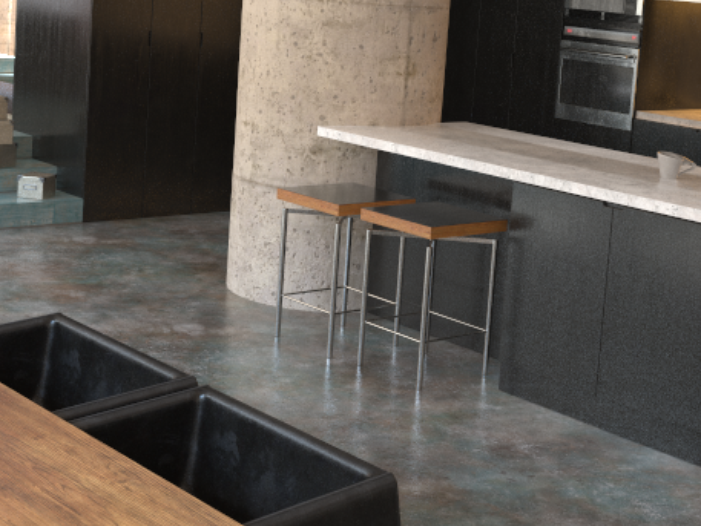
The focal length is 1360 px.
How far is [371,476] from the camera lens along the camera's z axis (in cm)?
278

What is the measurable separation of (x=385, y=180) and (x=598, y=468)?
2257 mm

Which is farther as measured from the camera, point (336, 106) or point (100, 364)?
point (336, 106)

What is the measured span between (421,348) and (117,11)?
3842mm

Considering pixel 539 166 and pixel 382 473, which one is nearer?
pixel 382 473

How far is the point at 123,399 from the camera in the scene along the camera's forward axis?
3216 mm

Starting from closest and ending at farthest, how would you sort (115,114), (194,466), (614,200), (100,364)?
(194,466)
(100,364)
(614,200)
(115,114)

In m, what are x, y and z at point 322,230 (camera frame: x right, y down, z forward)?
(-0.13, -0.16, 6.83)

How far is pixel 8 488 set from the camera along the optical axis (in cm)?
258

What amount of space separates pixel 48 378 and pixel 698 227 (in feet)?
7.83

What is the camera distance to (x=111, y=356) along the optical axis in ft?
11.7

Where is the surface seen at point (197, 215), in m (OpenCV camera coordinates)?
(-1.01, -0.32, 9.20)

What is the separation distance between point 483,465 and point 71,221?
14.6 feet

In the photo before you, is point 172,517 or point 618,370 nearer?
point 172,517

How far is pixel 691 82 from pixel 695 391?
4.32m

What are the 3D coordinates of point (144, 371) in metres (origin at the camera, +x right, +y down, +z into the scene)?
(-0.50, 0.26, 3.45)

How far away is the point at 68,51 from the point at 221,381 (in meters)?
3.69

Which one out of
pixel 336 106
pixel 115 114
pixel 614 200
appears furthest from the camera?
pixel 115 114

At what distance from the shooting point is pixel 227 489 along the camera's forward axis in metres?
3.16

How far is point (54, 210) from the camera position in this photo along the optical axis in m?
8.59

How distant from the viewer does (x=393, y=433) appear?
17.1ft

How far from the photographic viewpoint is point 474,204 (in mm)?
6280

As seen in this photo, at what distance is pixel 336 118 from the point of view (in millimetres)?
6708
